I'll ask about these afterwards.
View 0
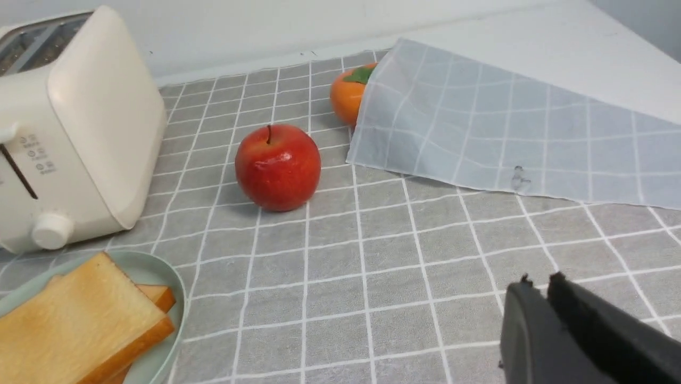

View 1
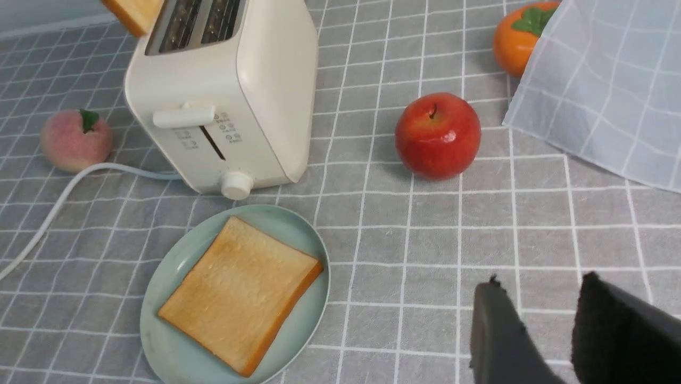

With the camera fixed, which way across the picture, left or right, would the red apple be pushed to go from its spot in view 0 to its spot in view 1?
right

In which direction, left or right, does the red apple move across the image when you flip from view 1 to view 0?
left

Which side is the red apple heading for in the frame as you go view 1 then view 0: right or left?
left

